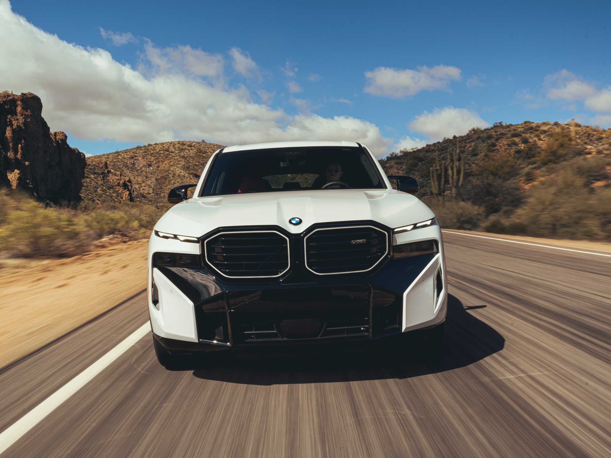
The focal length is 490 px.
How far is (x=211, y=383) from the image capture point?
11.1ft

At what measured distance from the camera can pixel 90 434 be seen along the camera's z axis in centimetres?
269

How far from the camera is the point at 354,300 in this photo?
3.11m

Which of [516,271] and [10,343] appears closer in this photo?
[10,343]

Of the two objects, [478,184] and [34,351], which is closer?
[34,351]

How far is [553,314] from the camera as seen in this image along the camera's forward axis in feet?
16.7

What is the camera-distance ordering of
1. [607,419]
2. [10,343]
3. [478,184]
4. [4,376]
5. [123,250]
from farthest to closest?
[478,184], [123,250], [10,343], [4,376], [607,419]

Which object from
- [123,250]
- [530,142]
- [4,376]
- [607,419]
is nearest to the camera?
[607,419]

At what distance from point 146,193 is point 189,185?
61929 mm

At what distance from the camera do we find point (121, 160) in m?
72.0

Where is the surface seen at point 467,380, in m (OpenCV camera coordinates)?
(1.07, 1.01, 3.27)

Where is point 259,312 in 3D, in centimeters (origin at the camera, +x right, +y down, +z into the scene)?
(-29, 52, 308)

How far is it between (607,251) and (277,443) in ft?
34.0

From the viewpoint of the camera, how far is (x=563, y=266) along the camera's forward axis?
8.38 meters

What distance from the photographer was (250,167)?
5352 millimetres

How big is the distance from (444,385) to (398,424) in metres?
0.66

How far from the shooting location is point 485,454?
234cm

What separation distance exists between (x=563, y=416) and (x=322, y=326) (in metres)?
1.44

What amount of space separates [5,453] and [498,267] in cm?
764

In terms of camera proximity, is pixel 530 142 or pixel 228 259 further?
pixel 530 142

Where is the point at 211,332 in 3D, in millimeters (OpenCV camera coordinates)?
(-608, 671, 3163)

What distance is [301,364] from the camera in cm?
364

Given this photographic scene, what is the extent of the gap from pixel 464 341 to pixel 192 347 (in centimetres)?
228
